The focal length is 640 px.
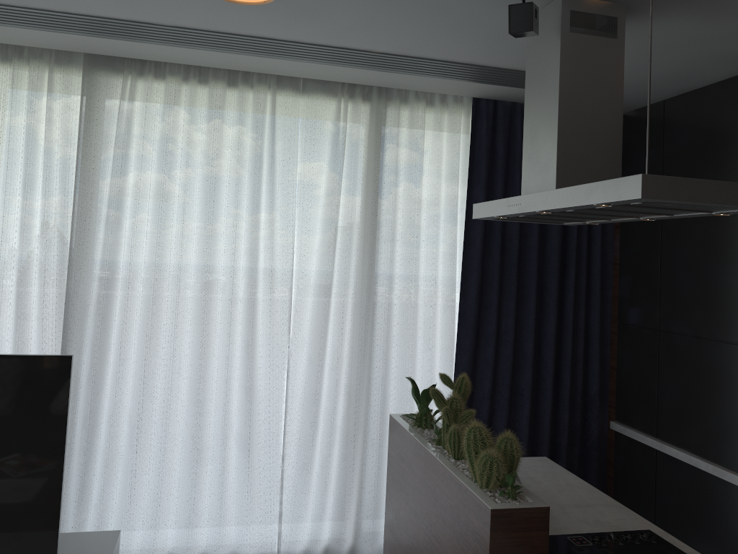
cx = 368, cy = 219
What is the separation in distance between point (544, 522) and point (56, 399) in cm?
144

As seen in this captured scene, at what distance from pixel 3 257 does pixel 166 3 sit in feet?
5.11

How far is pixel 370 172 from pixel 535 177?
1360 mm

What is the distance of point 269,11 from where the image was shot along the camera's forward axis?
8.05 ft

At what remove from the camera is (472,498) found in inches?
72.5

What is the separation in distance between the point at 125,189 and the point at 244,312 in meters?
0.87

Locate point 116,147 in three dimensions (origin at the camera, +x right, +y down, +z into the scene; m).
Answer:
(-1.25, -0.36, 3.15)

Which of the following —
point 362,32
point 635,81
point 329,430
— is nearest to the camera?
point 362,32

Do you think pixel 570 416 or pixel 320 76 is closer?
pixel 320 76

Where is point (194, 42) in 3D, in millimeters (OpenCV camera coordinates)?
(-780, -794, 2855)

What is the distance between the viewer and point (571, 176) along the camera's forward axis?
7.04 feet

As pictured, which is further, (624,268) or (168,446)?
(624,268)

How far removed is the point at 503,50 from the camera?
2766 millimetres

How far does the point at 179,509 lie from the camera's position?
3213mm

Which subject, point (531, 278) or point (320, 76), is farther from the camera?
point (531, 278)

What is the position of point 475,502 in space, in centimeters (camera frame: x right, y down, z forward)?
(30, 81, 182)

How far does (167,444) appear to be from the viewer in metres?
3.18

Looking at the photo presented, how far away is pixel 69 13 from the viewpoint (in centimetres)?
258

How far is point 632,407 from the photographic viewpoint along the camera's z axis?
3514mm

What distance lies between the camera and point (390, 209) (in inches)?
138

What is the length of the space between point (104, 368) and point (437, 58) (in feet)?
7.25

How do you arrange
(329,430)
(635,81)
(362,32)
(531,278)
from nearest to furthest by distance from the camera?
(362,32) < (635,81) < (329,430) < (531,278)

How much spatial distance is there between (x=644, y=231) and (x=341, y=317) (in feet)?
5.68
